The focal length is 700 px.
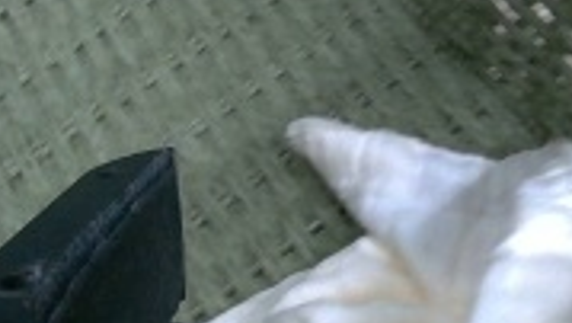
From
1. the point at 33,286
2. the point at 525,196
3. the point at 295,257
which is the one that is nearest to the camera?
the point at 33,286

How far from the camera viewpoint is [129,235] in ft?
0.274

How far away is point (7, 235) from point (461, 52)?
152 millimetres

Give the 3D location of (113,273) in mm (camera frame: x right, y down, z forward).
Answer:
(-18, 12, 80)

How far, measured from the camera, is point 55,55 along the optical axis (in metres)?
0.251

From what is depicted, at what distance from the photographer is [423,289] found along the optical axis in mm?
167

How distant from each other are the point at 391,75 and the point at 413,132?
0.022 m

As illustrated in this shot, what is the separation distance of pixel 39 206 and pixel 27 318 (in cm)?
17.1

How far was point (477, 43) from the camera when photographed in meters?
0.206

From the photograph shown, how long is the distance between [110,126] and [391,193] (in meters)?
0.102

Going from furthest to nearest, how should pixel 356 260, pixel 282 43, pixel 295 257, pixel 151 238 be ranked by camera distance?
1. pixel 282 43
2. pixel 295 257
3. pixel 356 260
4. pixel 151 238

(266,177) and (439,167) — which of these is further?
(266,177)

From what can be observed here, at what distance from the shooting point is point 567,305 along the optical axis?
0.123 metres

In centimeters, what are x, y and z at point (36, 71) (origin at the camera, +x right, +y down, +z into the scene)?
(-8.3, -3.1, 24.9)

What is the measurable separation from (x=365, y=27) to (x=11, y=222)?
128mm

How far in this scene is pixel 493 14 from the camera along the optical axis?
0.188 metres

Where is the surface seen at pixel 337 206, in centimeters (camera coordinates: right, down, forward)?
(1.6, 1.4, 21.2)

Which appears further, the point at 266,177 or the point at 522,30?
the point at 266,177

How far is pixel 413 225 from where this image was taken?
174 millimetres

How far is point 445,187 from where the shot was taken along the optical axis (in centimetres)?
17.9

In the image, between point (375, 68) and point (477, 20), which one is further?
point (375, 68)

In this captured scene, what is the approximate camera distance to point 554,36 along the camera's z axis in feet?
0.554

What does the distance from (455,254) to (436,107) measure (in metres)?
0.066
